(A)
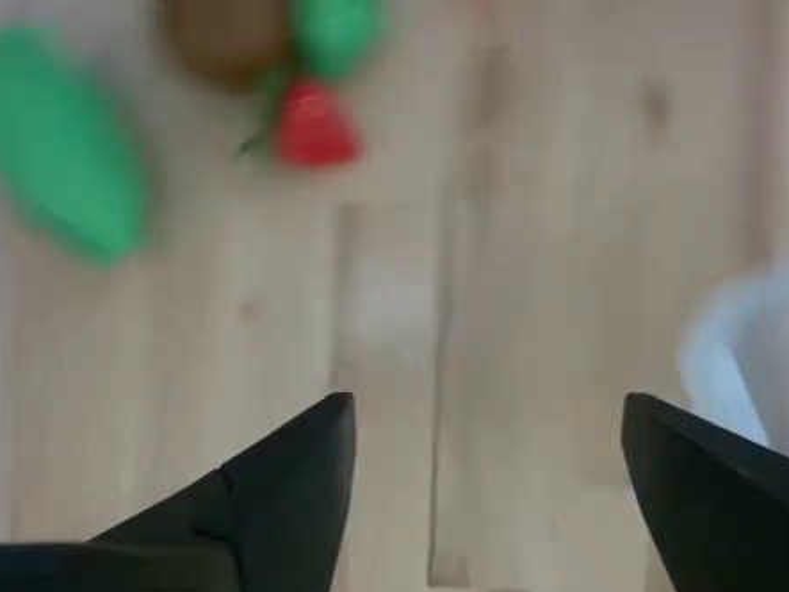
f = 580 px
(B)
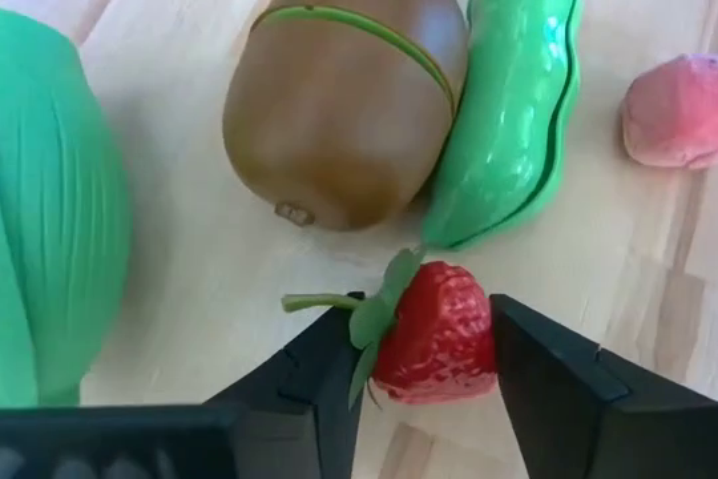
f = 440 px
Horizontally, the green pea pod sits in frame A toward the left.
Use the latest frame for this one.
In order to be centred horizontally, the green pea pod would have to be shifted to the left.
